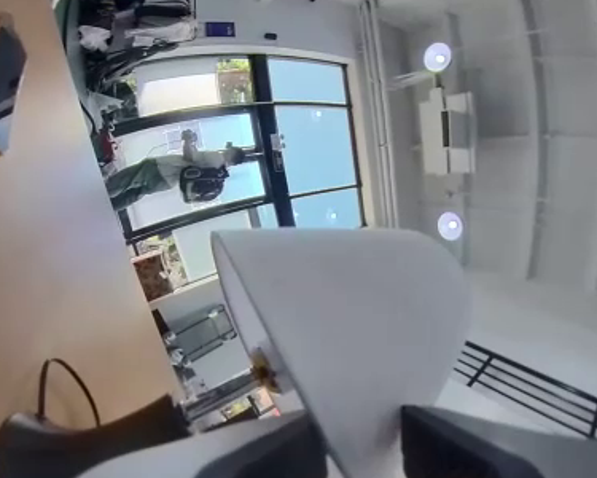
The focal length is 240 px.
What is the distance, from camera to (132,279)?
0.597 meters

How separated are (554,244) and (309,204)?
14.798 feet

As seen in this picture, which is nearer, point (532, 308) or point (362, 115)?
point (532, 308)

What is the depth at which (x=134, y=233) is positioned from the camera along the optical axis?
324.4 cm

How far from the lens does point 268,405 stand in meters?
4.308

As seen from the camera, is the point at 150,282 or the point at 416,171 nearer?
the point at 150,282

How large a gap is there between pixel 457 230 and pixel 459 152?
1.361m

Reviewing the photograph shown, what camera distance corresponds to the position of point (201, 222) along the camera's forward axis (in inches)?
146.73

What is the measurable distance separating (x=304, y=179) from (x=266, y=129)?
104.6 centimetres

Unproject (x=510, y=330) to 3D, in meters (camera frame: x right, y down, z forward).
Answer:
(3.125, 1.253, 2.509)

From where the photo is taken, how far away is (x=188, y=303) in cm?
339.4

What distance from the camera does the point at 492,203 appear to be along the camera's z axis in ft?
11.821

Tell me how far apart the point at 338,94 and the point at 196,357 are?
521.9cm

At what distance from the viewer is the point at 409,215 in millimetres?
4792

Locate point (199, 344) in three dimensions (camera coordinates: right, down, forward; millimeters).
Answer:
(-1541, 1510, 3364)

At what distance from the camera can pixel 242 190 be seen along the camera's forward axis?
393.0cm

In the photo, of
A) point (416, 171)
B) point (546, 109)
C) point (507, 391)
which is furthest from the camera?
point (416, 171)

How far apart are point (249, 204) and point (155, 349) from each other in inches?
138.80

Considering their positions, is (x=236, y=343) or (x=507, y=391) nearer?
(x=507, y=391)

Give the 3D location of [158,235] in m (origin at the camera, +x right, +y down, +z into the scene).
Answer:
(-2.025, -0.116, 3.430)

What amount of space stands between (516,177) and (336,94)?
3.644m

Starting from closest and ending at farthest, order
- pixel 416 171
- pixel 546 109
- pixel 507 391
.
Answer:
pixel 507 391
pixel 546 109
pixel 416 171

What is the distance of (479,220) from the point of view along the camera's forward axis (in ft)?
12.724
